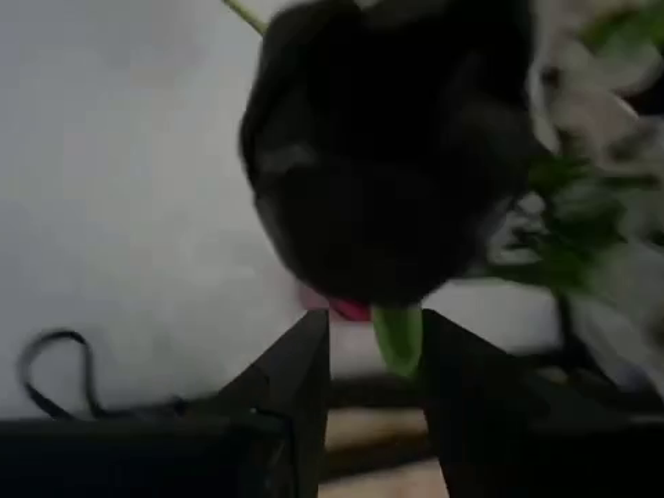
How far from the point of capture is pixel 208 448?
35mm

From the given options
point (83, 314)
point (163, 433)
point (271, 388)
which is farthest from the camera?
point (83, 314)

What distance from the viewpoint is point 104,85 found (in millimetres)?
341

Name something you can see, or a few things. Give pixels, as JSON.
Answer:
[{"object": "dark flower", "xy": [385, 139]}]

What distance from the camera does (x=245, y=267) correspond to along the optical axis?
355 millimetres

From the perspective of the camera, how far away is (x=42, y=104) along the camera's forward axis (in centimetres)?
32.7

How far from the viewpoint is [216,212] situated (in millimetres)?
354

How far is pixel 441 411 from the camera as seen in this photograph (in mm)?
86

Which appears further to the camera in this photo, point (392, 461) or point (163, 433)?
point (392, 461)

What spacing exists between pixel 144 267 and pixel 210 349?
0.260 feet

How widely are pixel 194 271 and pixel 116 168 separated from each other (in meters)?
0.10

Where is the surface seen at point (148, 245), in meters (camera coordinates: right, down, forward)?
(-0.138, -0.003, 0.337)

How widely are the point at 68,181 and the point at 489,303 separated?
363mm

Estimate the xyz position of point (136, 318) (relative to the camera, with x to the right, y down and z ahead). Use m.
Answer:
(-0.144, 0.052, 0.328)

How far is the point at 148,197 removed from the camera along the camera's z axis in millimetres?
341

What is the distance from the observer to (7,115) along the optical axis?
1.050 feet

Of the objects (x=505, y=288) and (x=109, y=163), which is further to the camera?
(x=505, y=288)

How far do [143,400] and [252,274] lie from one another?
0.12 m
